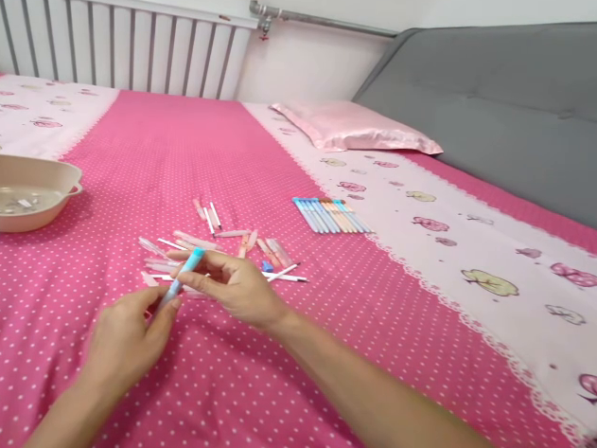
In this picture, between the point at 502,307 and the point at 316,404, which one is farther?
the point at 502,307

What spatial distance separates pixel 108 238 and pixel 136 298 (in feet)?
0.777

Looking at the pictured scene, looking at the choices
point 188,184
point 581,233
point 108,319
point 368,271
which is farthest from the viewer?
point 581,233

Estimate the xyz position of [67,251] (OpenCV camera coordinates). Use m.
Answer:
(-0.327, 0.057, 0.361)

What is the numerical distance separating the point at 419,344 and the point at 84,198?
1.961ft

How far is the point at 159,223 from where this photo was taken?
495mm

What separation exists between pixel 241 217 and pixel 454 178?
88.2 centimetres

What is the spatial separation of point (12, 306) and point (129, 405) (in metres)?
0.189

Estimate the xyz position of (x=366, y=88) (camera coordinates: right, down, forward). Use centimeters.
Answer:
(38.0, -103.6, 185.2)

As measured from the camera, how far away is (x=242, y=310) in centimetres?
27.2

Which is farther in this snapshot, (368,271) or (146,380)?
(368,271)

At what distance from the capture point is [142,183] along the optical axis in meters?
0.594

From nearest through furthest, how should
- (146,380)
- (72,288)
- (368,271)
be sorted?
(146,380)
(72,288)
(368,271)

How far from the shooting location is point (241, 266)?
0.291 meters

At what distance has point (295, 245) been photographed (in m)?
0.563

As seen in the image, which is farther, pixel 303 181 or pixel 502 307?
pixel 303 181

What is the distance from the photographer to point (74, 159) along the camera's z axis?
594 mm

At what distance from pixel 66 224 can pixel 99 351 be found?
324 millimetres

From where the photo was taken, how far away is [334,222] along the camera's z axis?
67.3cm

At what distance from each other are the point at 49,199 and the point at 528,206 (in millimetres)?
1230

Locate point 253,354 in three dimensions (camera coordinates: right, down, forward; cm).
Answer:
(-5.0, 18.9, 33.9)

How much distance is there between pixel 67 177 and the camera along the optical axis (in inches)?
17.64

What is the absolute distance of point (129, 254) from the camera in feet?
1.329
